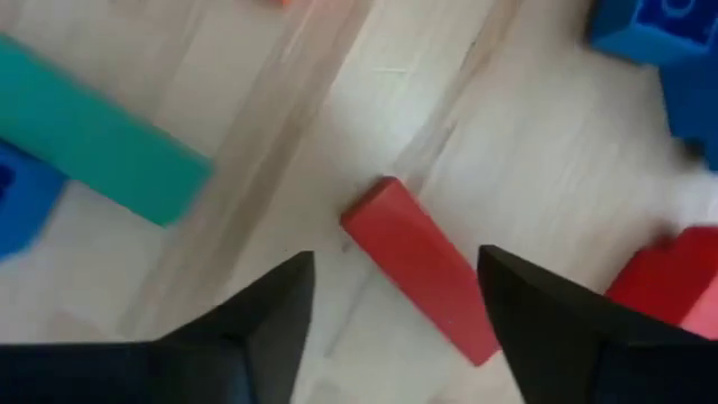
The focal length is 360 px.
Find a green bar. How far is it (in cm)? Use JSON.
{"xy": [95, 135], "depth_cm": 10.3}
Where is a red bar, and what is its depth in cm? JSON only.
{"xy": [421, 269], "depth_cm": 12.9}
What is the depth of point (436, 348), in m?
0.144
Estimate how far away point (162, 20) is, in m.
0.115
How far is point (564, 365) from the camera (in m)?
0.066
